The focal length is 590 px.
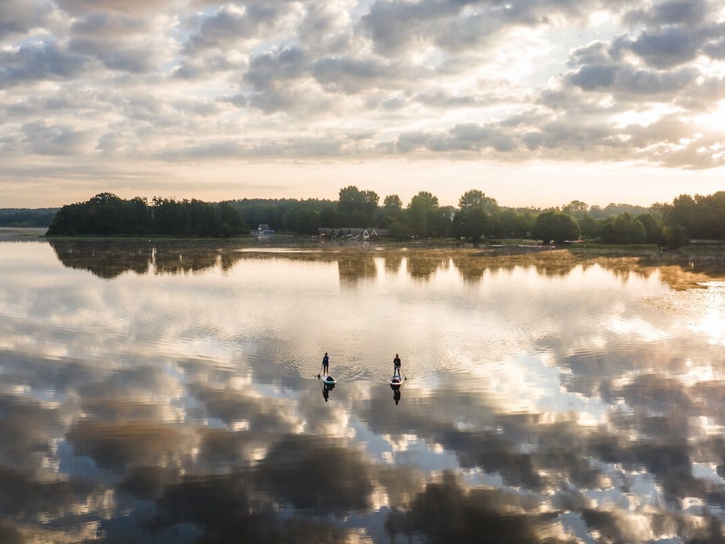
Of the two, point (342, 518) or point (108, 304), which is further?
point (108, 304)

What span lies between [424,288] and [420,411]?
48.0 metres

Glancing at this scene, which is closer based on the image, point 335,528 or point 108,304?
point 335,528

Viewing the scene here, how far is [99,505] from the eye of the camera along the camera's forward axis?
1885cm

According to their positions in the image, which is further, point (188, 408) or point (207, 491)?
point (188, 408)

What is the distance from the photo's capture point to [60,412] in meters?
27.5

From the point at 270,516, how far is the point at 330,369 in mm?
16757

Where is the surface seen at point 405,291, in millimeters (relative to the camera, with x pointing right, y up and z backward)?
(5251, -2435, -72167)

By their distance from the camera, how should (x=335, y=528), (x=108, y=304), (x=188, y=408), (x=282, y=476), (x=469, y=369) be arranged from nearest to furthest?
(x=335, y=528) < (x=282, y=476) < (x=188, y=408) < (x=469, y=369) < (x=108, y=304)

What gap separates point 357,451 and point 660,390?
1849cm

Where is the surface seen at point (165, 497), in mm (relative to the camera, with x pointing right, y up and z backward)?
(-6491, -7447, -19359)

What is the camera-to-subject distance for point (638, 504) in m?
19.4

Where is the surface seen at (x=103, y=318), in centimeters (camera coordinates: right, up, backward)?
(-2267, -414, -5187)

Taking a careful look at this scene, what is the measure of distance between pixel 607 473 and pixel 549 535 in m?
5.33

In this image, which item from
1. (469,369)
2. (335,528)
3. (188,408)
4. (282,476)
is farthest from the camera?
(469,369)

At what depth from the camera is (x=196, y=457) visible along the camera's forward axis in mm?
22554

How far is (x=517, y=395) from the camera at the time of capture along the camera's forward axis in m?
30.6

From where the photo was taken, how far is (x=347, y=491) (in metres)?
19.9

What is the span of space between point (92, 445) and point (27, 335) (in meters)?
26.2

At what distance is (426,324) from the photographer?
163 ft

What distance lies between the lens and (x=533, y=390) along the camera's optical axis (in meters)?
31.4

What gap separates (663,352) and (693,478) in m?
21.6

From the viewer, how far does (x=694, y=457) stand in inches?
914
